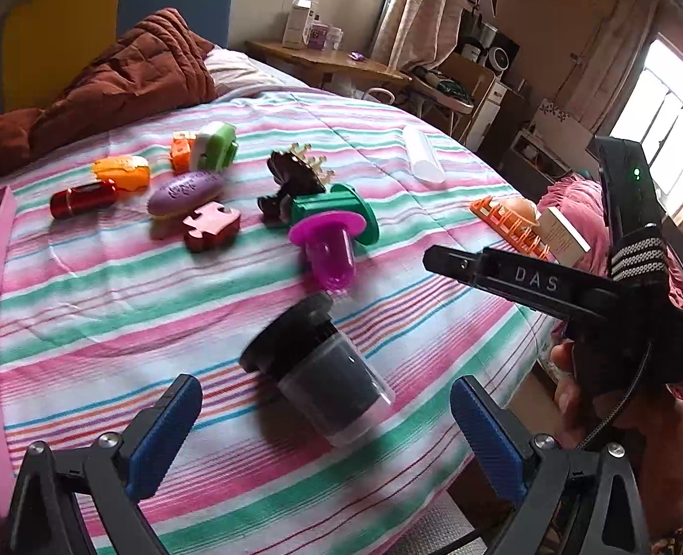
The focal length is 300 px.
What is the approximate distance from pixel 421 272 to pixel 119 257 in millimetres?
252

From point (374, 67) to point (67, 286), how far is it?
3.991 feet

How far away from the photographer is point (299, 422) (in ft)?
0.483

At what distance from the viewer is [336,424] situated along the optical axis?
0.406 feet

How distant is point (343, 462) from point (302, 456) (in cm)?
2.3

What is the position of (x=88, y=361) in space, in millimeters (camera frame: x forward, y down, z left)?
(126, 49, 152)

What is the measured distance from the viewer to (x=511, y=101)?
1.991 meters

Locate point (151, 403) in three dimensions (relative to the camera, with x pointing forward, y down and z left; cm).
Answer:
(12.7, 6.7, 10.2)

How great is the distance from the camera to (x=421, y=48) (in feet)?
4.151

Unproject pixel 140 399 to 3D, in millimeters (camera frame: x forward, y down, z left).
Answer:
(125, 66, 109)

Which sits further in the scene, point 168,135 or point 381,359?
point 168,135

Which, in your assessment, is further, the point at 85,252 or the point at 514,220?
the point at 514,220

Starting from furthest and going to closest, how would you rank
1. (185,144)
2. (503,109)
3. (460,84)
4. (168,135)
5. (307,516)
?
1. (503,109)
2. (460,84)
3. (168,135)
4. (185,144)
5. (307,516)

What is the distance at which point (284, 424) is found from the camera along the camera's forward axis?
144mm

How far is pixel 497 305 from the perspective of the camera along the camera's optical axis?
261 mm

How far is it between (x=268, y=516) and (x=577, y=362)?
6.68 inches

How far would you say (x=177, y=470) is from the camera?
0.109 metres

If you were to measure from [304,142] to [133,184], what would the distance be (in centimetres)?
22.8

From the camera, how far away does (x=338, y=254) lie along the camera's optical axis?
0.670 feet

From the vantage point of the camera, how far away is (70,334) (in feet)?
0.426

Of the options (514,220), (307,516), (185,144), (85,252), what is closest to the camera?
(307,516)

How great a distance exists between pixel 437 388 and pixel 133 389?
189mm

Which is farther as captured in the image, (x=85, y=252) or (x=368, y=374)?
(x=85, y=252)
